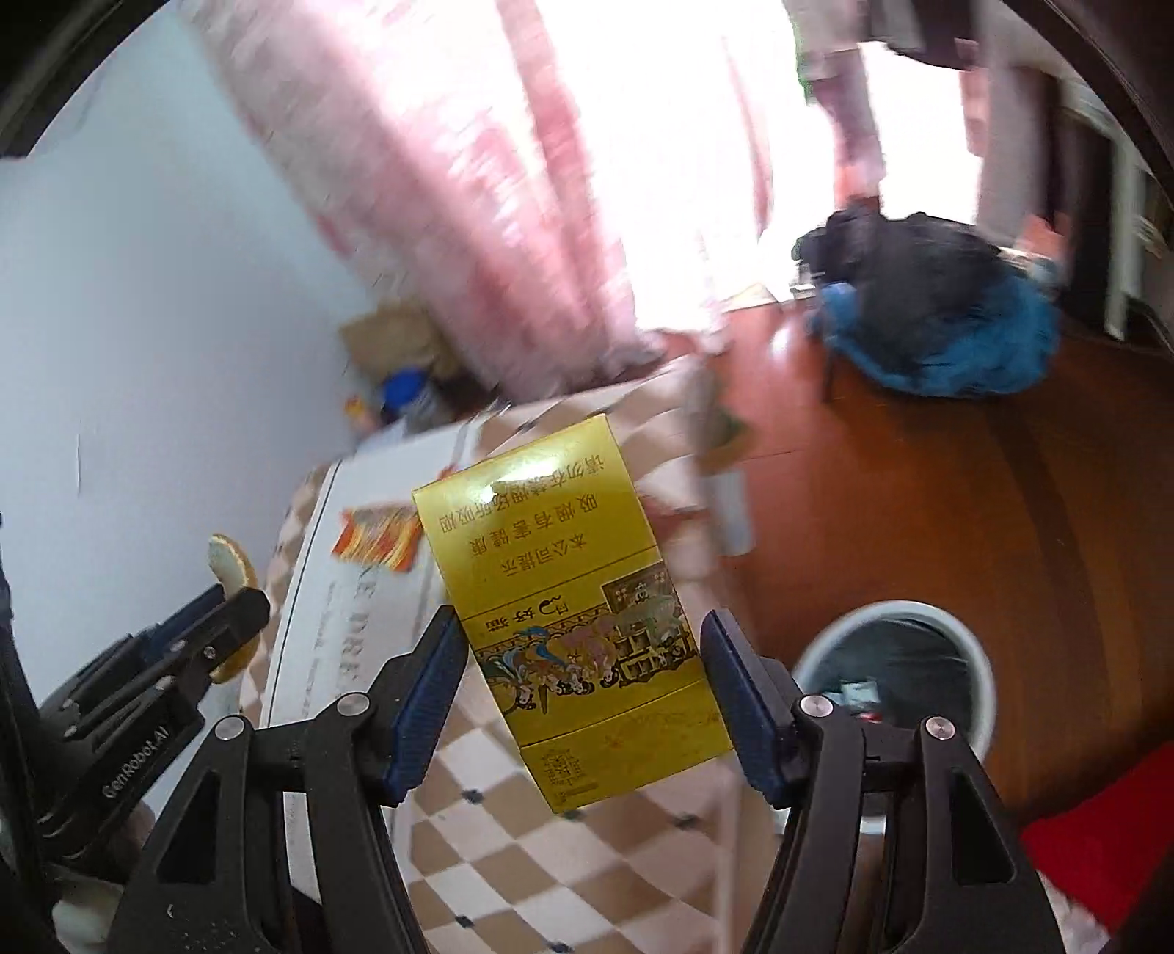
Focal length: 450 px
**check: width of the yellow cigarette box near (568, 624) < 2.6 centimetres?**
no

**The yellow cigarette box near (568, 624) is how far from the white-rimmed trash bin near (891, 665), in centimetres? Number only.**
56.6

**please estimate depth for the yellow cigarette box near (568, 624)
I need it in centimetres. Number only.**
11.2

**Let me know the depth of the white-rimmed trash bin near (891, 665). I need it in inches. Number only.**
18.1

